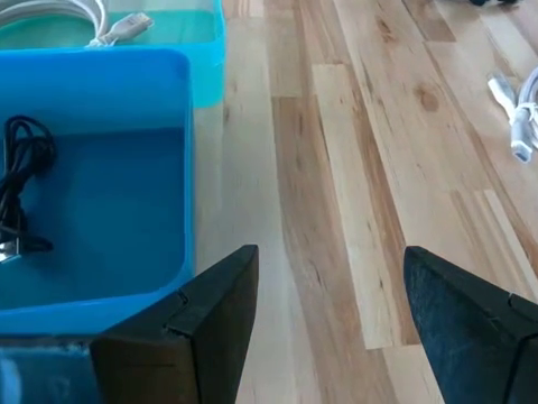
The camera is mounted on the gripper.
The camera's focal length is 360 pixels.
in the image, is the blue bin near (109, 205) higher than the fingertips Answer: yes
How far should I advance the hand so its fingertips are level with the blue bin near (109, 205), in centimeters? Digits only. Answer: 15.1
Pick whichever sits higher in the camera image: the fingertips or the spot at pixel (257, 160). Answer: the spot at pixel (257, 160)
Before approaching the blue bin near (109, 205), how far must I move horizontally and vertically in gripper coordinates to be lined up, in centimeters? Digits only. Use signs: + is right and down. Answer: -15.4, 3.5
